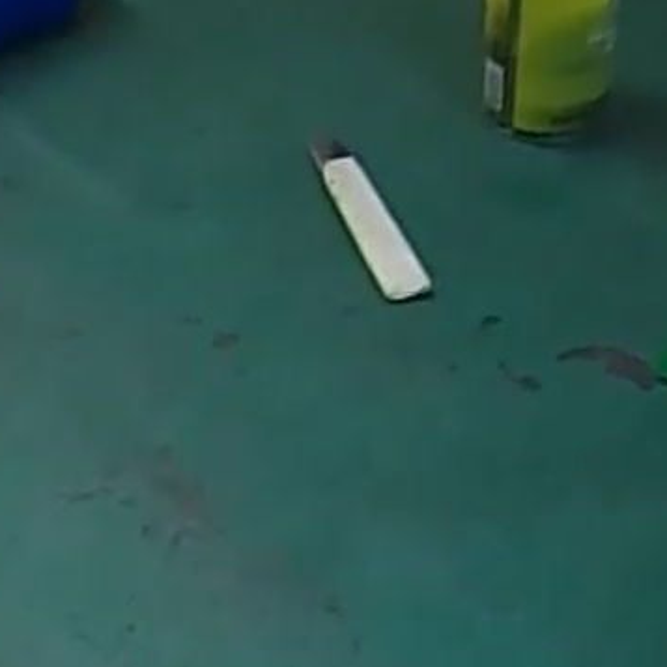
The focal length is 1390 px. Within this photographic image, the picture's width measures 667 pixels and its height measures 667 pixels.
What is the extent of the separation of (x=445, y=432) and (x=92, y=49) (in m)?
0.40

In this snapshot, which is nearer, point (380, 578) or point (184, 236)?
point (380, 578)

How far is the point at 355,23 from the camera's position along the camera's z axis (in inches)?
32.92

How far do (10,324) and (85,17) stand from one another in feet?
0.98

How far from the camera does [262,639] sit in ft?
1.53

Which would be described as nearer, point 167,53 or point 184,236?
point 184,236

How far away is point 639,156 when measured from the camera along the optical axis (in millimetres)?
704

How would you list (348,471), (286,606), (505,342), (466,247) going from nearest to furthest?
1. (286,606)
2. (348,471)
3. (505,342)
4. (466,247)

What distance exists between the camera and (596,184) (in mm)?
684

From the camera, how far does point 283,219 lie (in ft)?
2.18

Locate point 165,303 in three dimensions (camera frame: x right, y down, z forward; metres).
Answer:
(-0.075, -0.013, 0.615)

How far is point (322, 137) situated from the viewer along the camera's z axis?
0.71 meters

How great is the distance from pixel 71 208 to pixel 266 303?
0.435 ft

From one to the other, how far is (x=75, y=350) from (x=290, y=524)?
0.473ft

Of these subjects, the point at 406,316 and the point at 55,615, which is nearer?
the point at 55,615

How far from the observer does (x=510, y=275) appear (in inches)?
24.44

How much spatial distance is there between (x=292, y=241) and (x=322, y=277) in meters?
0.03

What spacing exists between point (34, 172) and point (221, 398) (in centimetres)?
21.0

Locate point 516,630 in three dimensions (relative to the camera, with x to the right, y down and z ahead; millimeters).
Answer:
(61, 100, 462)

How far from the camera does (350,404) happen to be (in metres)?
0.56

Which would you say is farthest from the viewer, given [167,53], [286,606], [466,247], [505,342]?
[167,53]

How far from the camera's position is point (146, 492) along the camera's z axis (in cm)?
52.6

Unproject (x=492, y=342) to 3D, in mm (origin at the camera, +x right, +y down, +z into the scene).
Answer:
(67, 4, 586)
